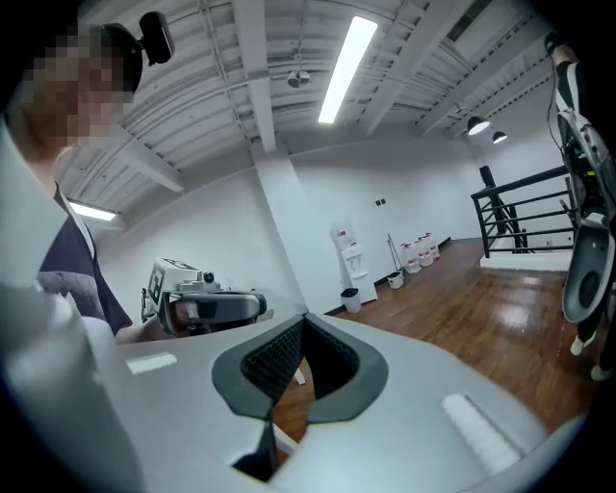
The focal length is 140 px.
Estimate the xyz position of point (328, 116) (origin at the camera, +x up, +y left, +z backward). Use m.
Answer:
(1.412, -0.240, -1.307)

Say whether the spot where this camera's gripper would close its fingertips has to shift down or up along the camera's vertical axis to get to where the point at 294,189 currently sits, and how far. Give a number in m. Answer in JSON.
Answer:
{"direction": "up", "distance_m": 0.827}

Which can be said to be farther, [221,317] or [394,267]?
[394,267]

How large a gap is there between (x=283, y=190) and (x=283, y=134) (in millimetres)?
1083

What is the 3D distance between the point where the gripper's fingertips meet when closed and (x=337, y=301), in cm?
207.9

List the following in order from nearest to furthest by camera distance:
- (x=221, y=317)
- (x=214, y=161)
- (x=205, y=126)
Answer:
(x=221, y=317), (x=205, y=126), (x=214, y=161)

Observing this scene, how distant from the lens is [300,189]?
1996mm

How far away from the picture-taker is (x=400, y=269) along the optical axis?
7.611 ft

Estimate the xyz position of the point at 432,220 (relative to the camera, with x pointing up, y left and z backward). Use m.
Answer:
(0.475, -2.621, -2.465)

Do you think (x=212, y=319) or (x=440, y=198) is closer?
(x=212, y=319)

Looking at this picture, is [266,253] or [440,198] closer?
[266,253]

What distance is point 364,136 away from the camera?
2317 millimetres

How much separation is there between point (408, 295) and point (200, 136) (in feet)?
11.570

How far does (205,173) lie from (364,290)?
3.058 metres

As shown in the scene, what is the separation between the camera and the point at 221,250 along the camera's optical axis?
2040 millimetres

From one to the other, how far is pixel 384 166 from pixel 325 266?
2.248 meters

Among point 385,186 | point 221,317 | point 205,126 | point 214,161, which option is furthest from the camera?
point 385,186

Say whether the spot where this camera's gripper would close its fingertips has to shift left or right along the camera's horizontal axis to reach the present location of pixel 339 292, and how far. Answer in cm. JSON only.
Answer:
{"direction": "right", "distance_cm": 46.7}

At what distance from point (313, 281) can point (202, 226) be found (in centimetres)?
190.8

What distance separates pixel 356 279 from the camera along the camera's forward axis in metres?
1.946

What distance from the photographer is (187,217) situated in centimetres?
196.1

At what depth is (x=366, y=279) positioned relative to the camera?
1929 mm

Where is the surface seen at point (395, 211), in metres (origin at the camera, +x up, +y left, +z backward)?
(0.594, -1.614, -2.400)

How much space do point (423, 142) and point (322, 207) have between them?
3.277 meters

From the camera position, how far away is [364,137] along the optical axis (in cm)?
231.7

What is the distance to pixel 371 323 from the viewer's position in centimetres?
149.2

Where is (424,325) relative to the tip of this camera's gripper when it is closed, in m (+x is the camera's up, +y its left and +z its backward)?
(-0.732, -1.130, -0.944)
